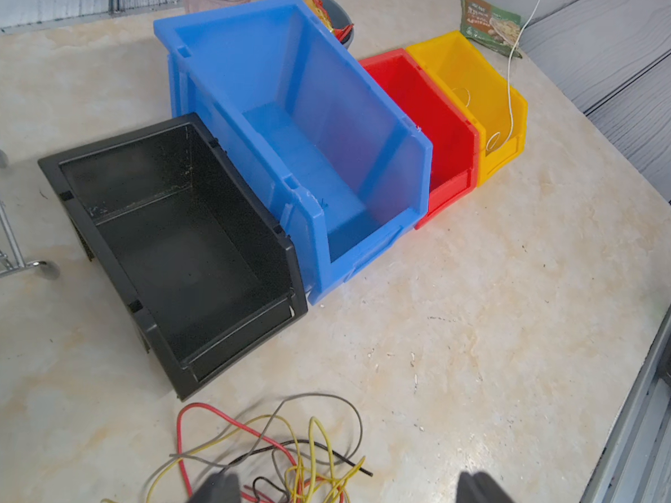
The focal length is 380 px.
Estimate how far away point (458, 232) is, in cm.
46.3
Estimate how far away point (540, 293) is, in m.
0.468
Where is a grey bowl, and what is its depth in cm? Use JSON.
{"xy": [338, 14], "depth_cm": 49.9}
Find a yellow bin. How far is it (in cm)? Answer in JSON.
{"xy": [447, 56], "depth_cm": 52.0}
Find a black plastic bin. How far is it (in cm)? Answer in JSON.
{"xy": [191, 249], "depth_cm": 33.9}
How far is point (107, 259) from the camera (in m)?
0.243
